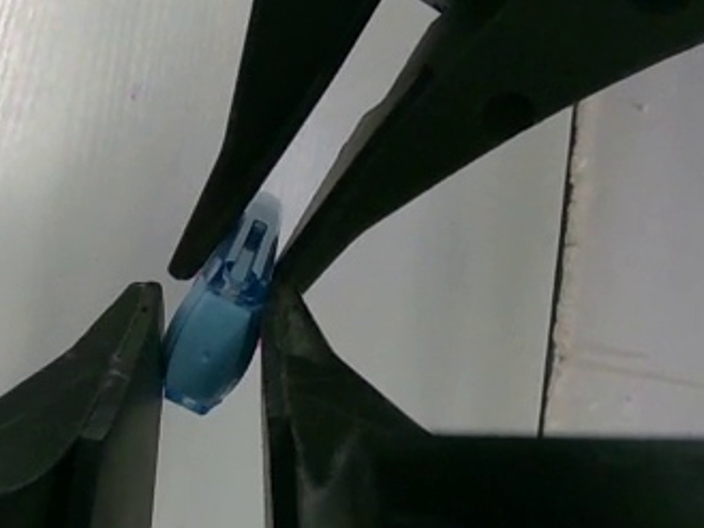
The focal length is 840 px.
If I drew a straight line from the spot at (580, 24) to the spot at (58, 80), how long would it be in mm? Number only. 315
If I drew a straight line from the spot at (649, 377) to the spot at (39, 313), how long would it be in mm? Number only. 363
If I drew a straight line from the spot at (625, 336) to the spot at (202, 261), how long would it be in mm? Number only. 411
Relative to the camera, is the spot at (58, 80) nearer than the spot at (202, 261)? No
Is the spot at (649, 377) less than 1000 mm out from the lens? Yes
Give the depth of the spot at (553, 48) relative to the camera. (in mm) Number only. 113
What is the distance between the camera and the spot at (580, 24) in mm? Number only. 107
How much distance separates the camera from the spot at (39, 313) in mm? Number only. 365
